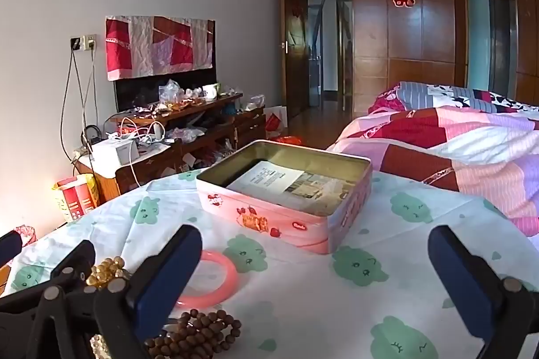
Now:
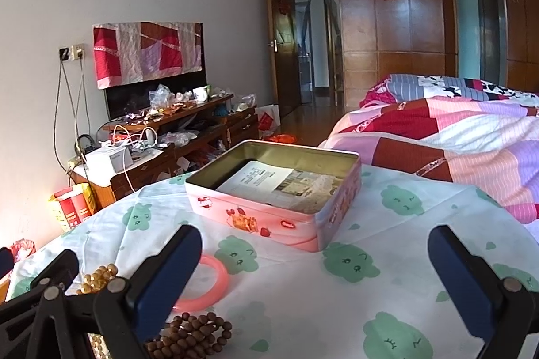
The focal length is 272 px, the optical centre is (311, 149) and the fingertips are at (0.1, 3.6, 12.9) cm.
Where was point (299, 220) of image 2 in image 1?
[310, 222]
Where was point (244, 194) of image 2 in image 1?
[254, 194]
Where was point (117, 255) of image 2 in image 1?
[123, 248]
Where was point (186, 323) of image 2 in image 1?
[195, 319]
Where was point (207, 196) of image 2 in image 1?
[217, 194]
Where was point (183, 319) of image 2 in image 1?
[191, 316]
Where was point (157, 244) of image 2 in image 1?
[164, 239]
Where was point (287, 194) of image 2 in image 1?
[297, 196]
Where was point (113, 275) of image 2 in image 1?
[119, 269]
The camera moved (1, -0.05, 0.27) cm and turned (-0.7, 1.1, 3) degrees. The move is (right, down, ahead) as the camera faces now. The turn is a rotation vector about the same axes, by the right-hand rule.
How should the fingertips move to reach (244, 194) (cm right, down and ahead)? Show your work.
Match in image 1: (254, 194)
Lens distortion: small
Without the rotation = (254, 194) rotated by (0.7, -1.1, -3) degrees = (251, 194)
Shift in x = 251 - 244 = 7 px, too small to triangulate
Estimated depth ~ 37.1 cm
Right of the camera ~ -9.5 cm
Down from the camera ~ 6.4 cm
From the fingertips = (right, down, depth) - fingertips = (-9.5, 6.4, 37.1) - (0.1, 3.6, 12.9) = (-9.6, 2.8, 24.2) cm
If I closed now, would that point be between the fingertips? no
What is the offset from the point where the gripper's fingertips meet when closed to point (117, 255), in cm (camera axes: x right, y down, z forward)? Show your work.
Match in image 1: (123, 248)
Lens distortion: too large to triangulate
Estimated depth ~ 23.7 cm
Right of the camera ~ -22.5 cm
Down from the camera ~ 12.4 cm
From the fingertips = (right, down, depth) - fingertips = (-22.5, 12.4, 23.7) - (0.1, 3.6, 12.9) = (-22.6, 8.8, 10.8) cm
If I closed now, would that point be between the fingertips? no
